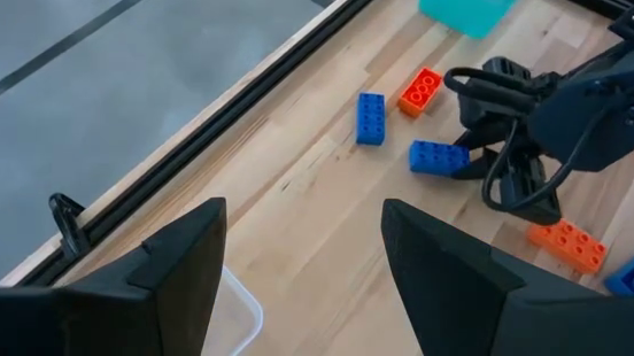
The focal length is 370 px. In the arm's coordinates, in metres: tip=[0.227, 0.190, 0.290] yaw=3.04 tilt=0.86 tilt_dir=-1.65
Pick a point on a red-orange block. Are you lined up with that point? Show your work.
Red-orange block: at (569, 242)
Spot straight below the gripper: (297, 318)
Error right in the picture ≈ 0.283 m
Error up in the picture ≈ 0.067 m
Picture right, in the arm's axes = (cos(yaw), sin(yaw)) = (cos(3.04), sin(3.04)) = (-0.995, 0.101)
Picture up, in the arm's axes = (-sin(yaw), cos(yaw)) = (-0.101, -0.995)
Move = error right × picture right + error up × picture up = 0.283 × (-0.995, 0.101) + 0.067 × (-0.101, -0.995) = (-0.288, -0.038) m
New position = tip + move = (0.227, 0.190) + (-0.288, -0.038) = (-0.061, 0.152) m
Distance to move = √((-0.288)² + (-0.038)²) = 0.290 m
Lined up (within 0.02 m)? 0.290 ≥ 0.02, so no
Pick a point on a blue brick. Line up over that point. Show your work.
Blue brick: at (437, 159)
Spot straight below the gripper: (297, 318)
Error right in the picture ≈ 0.165 m
Error up in the picture ≈ 0.165 m
Picture right, in the arm's axes = (cos(yaw), sin(yaw)) = (cos(3.04), sin(3.04)) = (-0.995, 0.101)
Picture up, in the arm's axes = (-sin(yaw), cos(yaw)) = (-0.101, -0.995)
Move = error right × picture right + error up × picture up = 0.165 × (-0.995, 0.101) + 0.165 × (-0.101, -0.995) = (-0.181, -0.148) m
New position = tip + move = (0.227, 0.190) + (-0.181, -0.148) = (0.046, 0.042) m
Distance to move = √((-0.181)² + (-0.148)²) = 0.234 m
Lined up already (within 0.02 m)? 0.234 ≥ 0.02, so no
